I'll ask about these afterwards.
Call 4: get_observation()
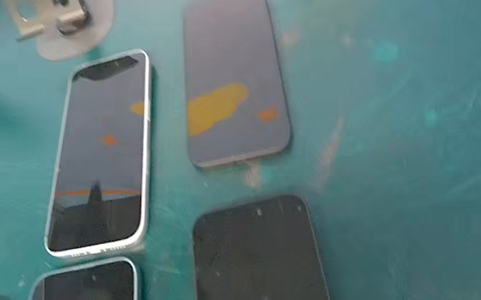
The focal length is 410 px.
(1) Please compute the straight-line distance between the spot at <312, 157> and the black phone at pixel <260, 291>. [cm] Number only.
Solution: 8.2
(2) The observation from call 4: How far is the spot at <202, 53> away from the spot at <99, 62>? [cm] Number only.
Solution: 9.2
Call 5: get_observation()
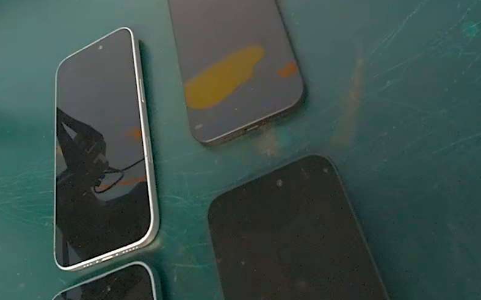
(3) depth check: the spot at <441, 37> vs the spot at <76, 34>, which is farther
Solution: spot at <76, 34>
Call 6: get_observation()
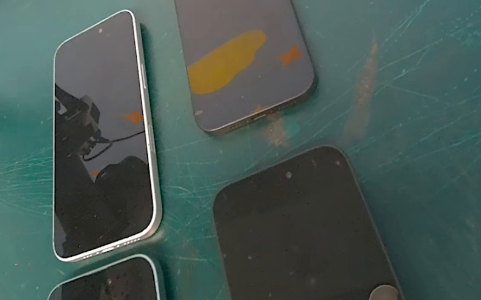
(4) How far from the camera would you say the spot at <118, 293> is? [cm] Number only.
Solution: 21.7
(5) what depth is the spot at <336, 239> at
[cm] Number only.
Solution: 18.4
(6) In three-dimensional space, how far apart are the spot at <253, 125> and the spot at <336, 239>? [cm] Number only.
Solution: 7.1
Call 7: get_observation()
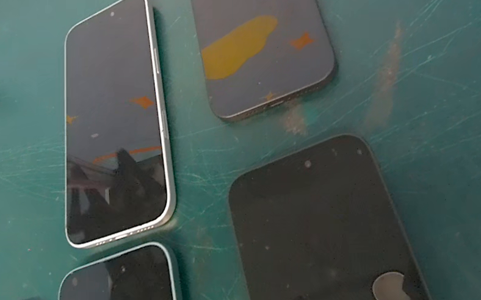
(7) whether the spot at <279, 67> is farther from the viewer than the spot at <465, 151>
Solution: yes
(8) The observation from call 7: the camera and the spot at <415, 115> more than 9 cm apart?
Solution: yes
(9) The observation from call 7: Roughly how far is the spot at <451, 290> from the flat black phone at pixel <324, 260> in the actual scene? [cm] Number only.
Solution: 4.7
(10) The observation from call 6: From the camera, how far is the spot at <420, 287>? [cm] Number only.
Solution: 17.5
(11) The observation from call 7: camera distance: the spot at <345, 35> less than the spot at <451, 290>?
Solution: no
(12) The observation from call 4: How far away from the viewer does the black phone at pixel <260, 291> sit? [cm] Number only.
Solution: 23.0
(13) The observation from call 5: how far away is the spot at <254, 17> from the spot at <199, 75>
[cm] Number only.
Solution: 4.9
